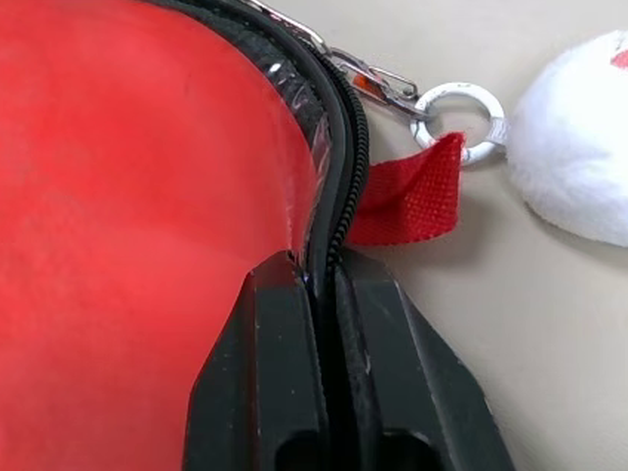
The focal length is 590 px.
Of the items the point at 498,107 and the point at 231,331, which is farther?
the point at 498,107

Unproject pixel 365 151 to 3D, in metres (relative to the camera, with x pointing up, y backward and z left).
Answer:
(0.014, -0.097, -0.008)

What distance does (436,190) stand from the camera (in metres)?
0.112

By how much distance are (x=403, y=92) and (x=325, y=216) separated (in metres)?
0.067

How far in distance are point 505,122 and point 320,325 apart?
3.08 inches

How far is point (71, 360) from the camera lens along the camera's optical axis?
0.350 feet

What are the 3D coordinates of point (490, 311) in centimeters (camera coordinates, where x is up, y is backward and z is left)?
(-1.4, -11.7, -3.3)

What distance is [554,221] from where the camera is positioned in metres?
0.121

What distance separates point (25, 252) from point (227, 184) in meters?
0.047

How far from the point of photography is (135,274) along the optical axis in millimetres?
112

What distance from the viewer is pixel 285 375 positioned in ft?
0.213

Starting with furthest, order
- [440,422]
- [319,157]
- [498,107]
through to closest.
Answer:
[498,107] → [319,157] → [440,422]

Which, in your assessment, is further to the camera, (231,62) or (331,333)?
(231,62)

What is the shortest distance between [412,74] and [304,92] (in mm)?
46

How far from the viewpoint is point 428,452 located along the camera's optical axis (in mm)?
61

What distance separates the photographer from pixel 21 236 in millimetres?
120

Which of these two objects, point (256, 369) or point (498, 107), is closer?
point (256, 369)

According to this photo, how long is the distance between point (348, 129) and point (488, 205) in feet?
0.146

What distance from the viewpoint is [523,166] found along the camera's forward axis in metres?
0.120

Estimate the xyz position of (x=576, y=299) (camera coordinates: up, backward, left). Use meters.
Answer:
(-0.012, -0.119, -0.050)

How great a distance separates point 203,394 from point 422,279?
6.4cm

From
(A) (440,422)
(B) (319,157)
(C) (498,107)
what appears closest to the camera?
(A) (440,422)

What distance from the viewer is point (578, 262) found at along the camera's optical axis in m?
0.123
